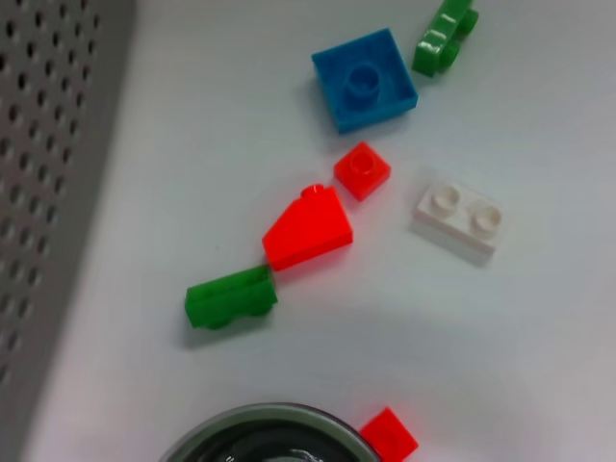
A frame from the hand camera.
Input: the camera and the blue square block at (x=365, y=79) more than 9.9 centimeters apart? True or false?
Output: true
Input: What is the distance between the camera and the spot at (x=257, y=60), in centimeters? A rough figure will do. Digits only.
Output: 24
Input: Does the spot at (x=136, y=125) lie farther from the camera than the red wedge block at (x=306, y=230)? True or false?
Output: true
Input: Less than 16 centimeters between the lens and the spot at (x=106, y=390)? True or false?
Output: false
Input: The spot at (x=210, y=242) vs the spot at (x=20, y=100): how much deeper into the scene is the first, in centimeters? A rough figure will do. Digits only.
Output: 6
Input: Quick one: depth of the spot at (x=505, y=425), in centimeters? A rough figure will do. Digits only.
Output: 20
